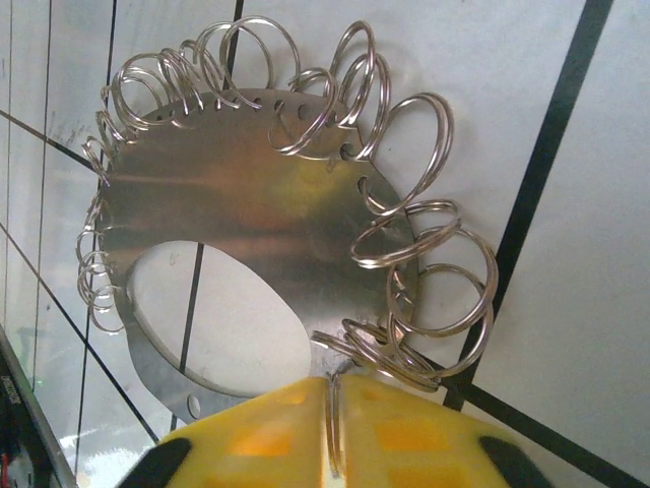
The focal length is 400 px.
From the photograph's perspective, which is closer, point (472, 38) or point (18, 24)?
point (472, 38)

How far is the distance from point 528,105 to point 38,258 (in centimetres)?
33.1

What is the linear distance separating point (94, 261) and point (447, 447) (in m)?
0.20

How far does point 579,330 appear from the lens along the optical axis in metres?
0.07

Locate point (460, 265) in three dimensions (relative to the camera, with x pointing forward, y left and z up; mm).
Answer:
(81, -27, -4)

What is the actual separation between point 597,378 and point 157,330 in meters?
0.15

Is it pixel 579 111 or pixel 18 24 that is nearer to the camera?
pixel 579 111

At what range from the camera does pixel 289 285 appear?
0.11 m

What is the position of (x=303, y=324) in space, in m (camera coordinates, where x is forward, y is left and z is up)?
(0.111, 0.006, -0.021)

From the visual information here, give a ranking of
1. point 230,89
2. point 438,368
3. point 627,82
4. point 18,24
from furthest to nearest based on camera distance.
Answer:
point 18,24 > point 230,89 > point 438,368 > point 627,82

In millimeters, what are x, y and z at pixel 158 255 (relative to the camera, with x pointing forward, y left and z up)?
(163, 67, -3)

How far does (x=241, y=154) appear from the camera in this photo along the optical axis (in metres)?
0.12

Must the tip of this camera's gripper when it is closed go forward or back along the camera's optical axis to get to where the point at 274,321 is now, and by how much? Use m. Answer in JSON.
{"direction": "forward", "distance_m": 0.026}

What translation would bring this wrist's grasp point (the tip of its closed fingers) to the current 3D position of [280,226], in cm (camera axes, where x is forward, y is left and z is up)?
(2.0, 1.4, 4.1)

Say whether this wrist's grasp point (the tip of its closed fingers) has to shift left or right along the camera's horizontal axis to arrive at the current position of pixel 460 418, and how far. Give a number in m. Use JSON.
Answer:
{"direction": "right", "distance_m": 0.021}

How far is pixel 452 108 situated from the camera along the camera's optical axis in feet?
0.26

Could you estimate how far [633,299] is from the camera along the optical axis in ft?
0.20

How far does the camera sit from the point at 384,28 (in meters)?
0.09

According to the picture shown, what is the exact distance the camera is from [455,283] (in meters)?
0.08

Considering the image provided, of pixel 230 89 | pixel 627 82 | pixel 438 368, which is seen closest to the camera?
pixel 627 82

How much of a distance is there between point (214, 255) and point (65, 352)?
0.620ft

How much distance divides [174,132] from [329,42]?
0.07 meters

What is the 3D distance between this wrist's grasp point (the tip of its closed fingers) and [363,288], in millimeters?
26

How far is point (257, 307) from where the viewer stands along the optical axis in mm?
124

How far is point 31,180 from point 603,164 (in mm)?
349

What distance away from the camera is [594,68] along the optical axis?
0.06 m

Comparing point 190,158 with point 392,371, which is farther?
point 190,158
